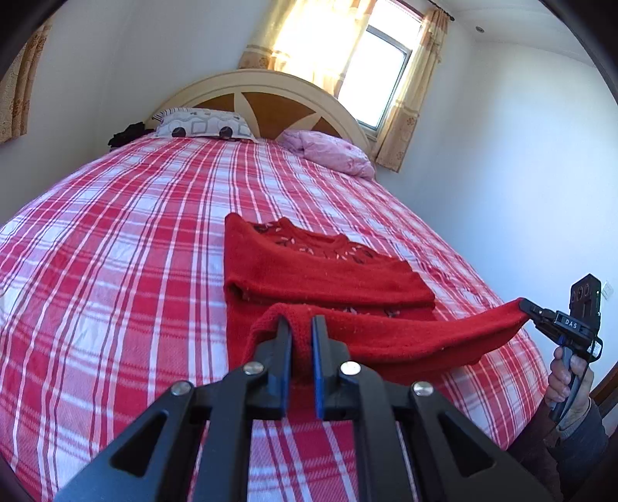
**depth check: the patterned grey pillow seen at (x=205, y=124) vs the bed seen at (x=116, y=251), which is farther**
The patterned grey pillow is further away.

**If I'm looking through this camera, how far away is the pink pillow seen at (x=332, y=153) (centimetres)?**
It's roughly 131.8 cm from the lens.

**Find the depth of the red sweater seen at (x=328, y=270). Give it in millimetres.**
Looks like 411 mm.

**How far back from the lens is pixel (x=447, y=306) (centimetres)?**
It's roughly 46.7 cm from the lens.

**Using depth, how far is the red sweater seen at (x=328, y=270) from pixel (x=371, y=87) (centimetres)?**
Close to 198.1 cm.

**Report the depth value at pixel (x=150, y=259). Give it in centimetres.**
30.3 cm or so.

